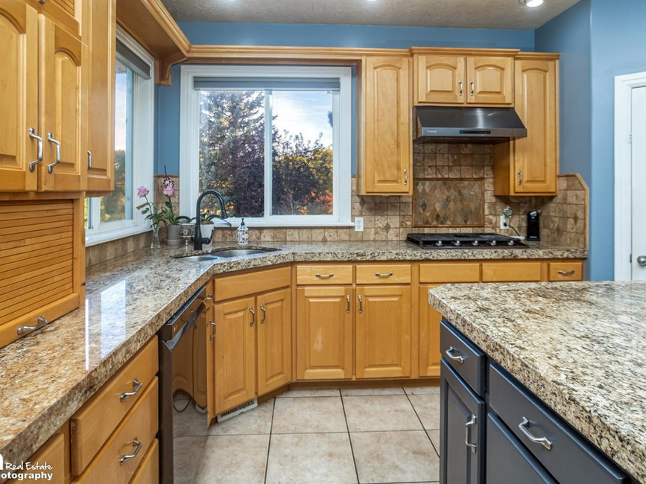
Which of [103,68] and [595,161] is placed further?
[595,161]

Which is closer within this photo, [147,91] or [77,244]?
[77,244]

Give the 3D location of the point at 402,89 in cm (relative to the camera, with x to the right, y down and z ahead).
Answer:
(58, -111, 318)

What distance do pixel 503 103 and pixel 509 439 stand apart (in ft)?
9.18

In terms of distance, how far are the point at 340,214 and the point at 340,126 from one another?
0.70 meters

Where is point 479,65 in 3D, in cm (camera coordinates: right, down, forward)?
(115, -130, 318)

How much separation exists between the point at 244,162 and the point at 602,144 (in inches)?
101

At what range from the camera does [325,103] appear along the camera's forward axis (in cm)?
353

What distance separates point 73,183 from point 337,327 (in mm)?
1971

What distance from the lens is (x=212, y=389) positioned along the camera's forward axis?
2367 mm

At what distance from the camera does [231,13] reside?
3187 millimetres

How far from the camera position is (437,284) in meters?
2.91

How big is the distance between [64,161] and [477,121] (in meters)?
2.71

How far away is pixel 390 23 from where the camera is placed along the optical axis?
11.1 feet

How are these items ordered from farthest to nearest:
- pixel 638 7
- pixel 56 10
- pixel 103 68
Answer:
pixel 638 7
pixel 103 68
pixel 56 10

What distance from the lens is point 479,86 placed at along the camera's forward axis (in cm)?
319

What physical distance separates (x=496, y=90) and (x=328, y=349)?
7.34 feet

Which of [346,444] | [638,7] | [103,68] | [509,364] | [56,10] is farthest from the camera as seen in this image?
[638,7]

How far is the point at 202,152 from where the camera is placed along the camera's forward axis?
346 centimetres

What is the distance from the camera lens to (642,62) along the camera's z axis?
2.76 m

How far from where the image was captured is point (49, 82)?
1.12 m

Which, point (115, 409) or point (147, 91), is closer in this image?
point (115, 409)

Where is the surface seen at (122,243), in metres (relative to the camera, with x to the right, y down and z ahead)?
(-1.23, 0.01, 2.71)
